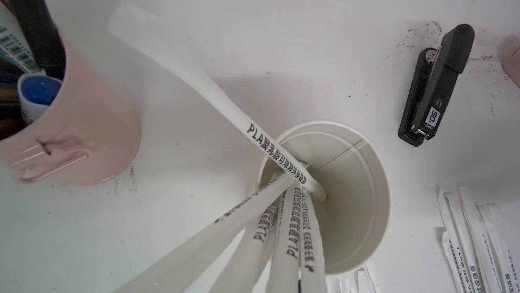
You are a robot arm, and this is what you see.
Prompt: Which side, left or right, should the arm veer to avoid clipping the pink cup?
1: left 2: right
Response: 2

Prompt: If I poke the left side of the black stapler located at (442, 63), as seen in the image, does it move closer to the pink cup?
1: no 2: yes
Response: 1

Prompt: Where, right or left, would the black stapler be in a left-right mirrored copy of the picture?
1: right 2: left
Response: 2

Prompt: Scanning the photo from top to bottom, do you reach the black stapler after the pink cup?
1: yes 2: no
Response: 2

